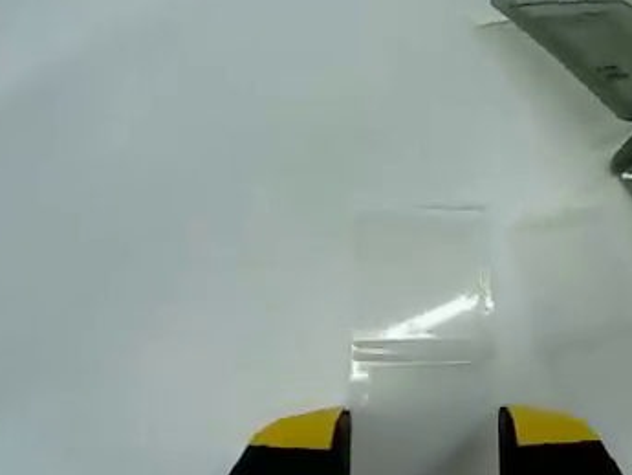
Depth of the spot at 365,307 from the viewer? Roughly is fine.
141 millimetres
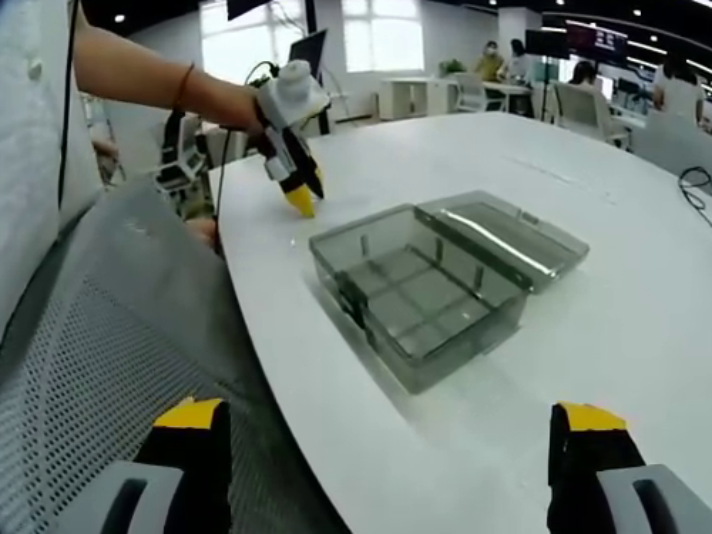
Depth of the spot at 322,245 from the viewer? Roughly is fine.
278 millimetres
